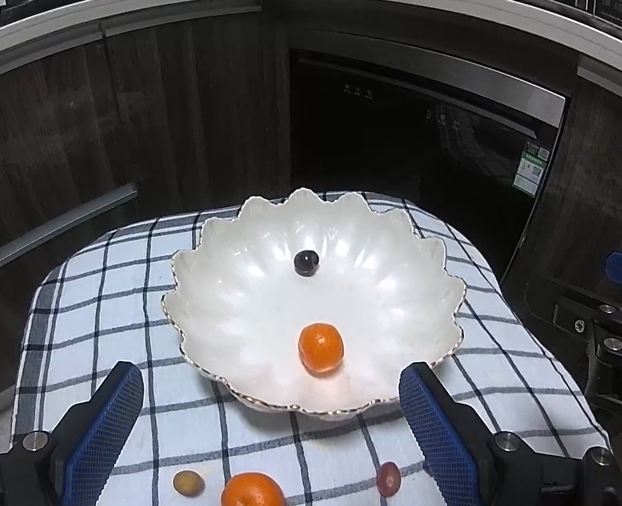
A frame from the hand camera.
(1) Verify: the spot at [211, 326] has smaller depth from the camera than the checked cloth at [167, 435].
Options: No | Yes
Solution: No
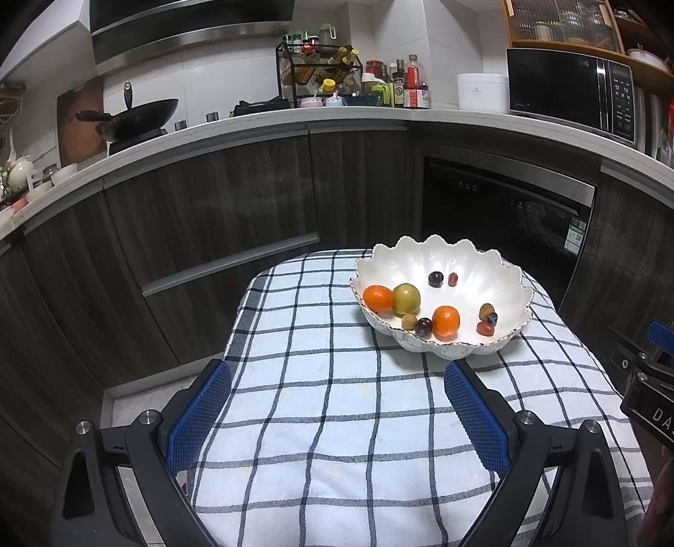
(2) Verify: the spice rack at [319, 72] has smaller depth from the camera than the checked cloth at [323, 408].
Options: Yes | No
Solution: No
